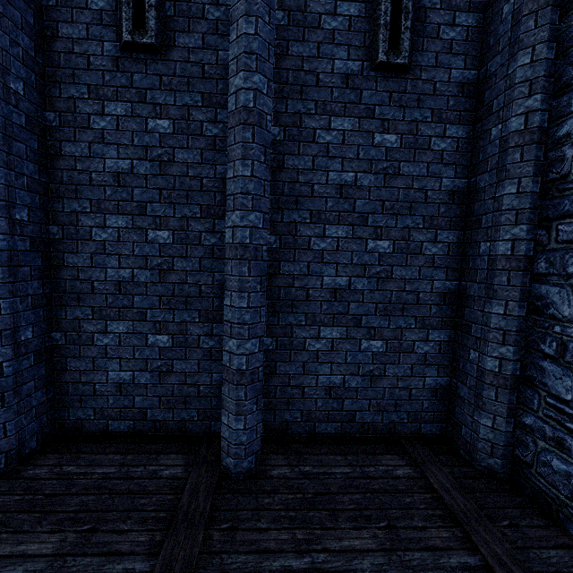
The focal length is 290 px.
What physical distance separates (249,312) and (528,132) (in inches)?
155

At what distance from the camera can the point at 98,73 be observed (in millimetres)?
3826

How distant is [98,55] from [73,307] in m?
3.41

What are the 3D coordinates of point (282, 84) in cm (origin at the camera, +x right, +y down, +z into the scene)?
(-6, -279, 396)

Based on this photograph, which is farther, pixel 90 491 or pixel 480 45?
pixel 480 45

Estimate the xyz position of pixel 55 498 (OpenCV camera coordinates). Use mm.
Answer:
(-2547, 2330, 3152)

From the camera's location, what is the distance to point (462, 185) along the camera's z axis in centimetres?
420

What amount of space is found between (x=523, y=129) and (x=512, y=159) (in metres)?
0.35

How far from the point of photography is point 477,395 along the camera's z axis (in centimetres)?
392

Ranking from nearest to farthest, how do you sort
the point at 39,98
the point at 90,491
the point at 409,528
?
the point at 409,528 → the point at 90,491 → the point at 39,98

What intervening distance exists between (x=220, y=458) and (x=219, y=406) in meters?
0.71

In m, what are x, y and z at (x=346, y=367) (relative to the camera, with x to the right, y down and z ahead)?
(0.91, 1.23, 4.36)

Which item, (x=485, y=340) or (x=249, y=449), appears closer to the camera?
(x=249, y=449)

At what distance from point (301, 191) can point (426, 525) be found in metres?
4.21

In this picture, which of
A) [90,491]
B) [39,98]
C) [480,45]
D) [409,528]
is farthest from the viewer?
[480,45]

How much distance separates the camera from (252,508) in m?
3.13

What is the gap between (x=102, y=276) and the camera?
4059 millimetres

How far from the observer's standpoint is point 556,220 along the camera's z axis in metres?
3.25

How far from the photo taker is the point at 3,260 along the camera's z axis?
10.9 feet

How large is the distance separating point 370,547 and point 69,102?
6.29 metres

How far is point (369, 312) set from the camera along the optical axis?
4301 millimetres

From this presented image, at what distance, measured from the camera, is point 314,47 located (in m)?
3.93

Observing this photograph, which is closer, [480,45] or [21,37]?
[21,37]
